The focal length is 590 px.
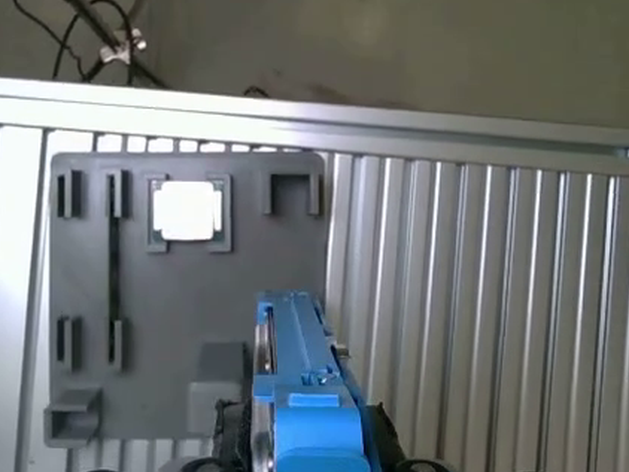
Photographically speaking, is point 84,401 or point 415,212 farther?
point 415,212

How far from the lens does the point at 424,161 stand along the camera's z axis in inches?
18.29

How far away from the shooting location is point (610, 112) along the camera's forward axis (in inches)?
54.70

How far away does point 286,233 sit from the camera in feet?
1.471

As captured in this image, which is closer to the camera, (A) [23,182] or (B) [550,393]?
(A) [23,182]

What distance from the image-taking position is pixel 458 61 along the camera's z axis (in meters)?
1.346

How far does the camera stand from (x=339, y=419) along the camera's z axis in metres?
0.105

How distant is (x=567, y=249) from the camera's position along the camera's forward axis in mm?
480

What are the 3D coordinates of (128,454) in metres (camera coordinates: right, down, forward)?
(-0.143, 0.168, 0.446)

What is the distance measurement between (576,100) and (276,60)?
68.9 centimetres

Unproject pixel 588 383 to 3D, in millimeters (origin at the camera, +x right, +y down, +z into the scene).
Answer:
(212, 114, 486)

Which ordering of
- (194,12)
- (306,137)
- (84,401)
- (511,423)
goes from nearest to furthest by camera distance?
(84,401) < (306,137) < (511,423) < (194,12)

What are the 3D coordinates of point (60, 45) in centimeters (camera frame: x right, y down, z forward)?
(-55.5, -41.7, 120.8)

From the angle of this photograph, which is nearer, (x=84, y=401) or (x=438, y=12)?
(x=84, y=401)

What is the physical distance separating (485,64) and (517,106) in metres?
0.120

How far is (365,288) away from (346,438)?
360 mm

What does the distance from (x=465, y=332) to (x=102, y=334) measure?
10.97 inches

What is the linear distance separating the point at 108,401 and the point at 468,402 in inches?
10.95

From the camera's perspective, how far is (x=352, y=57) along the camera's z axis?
1.312 metres

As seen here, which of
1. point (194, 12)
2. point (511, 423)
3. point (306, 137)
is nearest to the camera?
point (306, 137)

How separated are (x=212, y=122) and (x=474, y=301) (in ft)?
0.811

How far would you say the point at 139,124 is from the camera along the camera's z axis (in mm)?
435

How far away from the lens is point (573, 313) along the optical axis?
19.10 inches
